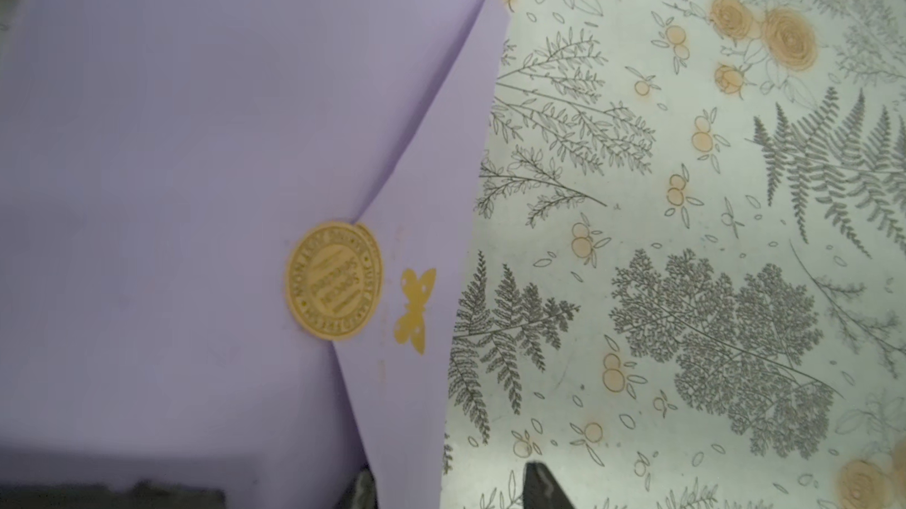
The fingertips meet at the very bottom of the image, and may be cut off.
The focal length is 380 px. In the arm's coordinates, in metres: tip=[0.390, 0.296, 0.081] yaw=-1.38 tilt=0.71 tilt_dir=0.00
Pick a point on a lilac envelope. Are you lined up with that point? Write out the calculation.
Lilac envelope: pixel (154, 168)
Going straight down, the gripper lands at: (430, 438)
Offset right in the image: about -0.061 m
Offset up in the image: about 0.060 m
Image right, in the arm's axes = (cos(yaw), sin(yaw)) = (cos(-1.38), sin(-1.38)) = (0.190, -0.982)
Image up, in the arm's axes = (-sin(yaw), cos(yaw)) = (0.982, 0.190)
Move = offset right * image right + offset up * image up = -0.061 * (0.190, -0.982) + 0.060 * (0.982, 0.190) = (0.047, 0.071) m
Target = tip + move = (0.390, 0.296) + (0.047, 0.071) = (0.437, 0.367) m
Distance to move = sqrt(0.047^2 + 0.071^2) = 0.085 m
Lined up (within 0.02 m)? 0.085 >= 0.02, so no
